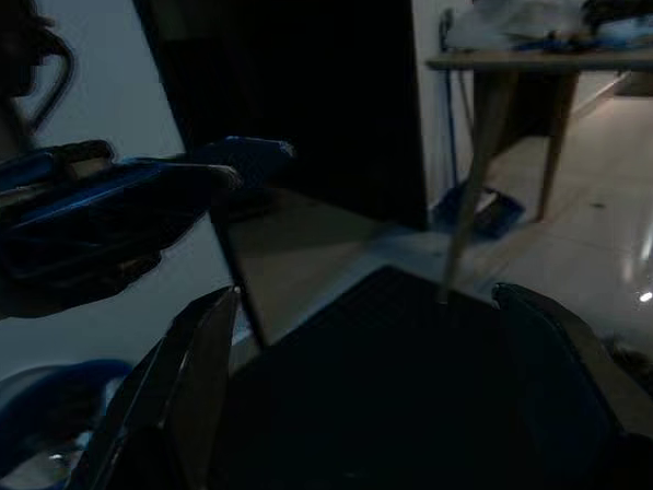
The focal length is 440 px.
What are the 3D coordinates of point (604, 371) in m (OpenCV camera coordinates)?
(0.047, 0.021, 0.074)

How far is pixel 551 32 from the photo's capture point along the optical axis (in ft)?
3.143

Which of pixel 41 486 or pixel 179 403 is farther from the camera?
pixel 41 486

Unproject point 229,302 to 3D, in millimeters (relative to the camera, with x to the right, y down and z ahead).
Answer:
(-23, 13, 104)

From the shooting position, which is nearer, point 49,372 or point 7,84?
point 7,84

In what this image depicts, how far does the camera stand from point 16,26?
19.2cm

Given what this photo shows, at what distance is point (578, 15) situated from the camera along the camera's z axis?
96.5cm

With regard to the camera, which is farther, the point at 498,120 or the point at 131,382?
the point at 498,120

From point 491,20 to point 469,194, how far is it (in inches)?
16.30

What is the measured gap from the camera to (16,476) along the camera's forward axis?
2.740 ft

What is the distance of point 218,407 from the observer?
0.091 meters

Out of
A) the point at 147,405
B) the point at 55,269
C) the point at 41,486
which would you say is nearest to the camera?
the point at 147,405

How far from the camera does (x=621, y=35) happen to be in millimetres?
842

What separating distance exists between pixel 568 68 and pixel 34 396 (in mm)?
1245

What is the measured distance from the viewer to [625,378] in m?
0.074

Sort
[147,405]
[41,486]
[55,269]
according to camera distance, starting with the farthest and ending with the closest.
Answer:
1. [41,486]
2. [55,269]
3. [147,405]

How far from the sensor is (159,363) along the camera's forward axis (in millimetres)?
77

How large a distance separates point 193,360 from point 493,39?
3.565 feet

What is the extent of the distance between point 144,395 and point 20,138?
172 mm

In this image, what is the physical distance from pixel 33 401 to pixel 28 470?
0.134 meters

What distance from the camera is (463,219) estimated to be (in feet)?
3.934

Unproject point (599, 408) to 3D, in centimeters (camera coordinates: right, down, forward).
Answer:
(4.3, 2.6, 6.9)
